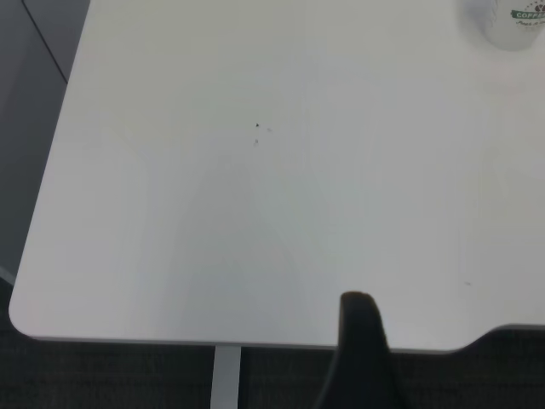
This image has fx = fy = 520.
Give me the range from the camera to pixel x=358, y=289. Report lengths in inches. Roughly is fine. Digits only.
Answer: 19
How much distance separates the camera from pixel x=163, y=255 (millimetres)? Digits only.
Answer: 503
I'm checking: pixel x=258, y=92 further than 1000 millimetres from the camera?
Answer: no
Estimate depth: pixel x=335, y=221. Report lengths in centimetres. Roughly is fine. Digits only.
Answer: 51
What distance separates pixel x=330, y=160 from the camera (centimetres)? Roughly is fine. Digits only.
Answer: 55
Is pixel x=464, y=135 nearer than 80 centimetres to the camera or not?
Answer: yes
